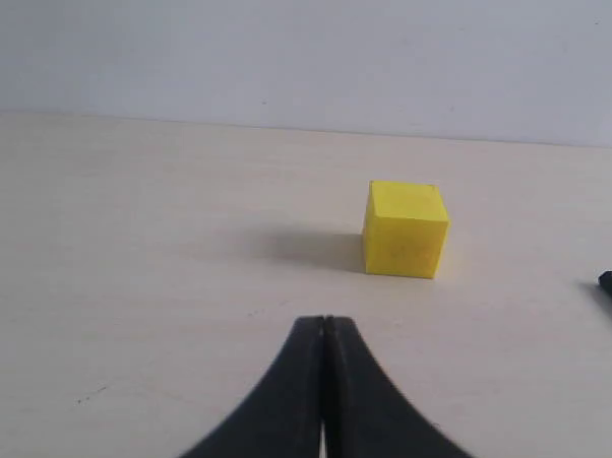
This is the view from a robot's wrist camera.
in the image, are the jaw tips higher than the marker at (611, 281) No.
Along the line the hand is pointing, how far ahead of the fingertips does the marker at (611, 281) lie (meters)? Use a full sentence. The along-axis distance from the fingertips to the marker at (611, 281) works out to 0.285 meters.
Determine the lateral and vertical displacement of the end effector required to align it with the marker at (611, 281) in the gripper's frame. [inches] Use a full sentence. The alignment correction needed for the marker at (611, 281) in gripper coordinates is 9.6 inches right and 5.0 inches down.
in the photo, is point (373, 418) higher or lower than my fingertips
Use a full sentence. In the photo, point (373, 418) appears lower than the fingertips.
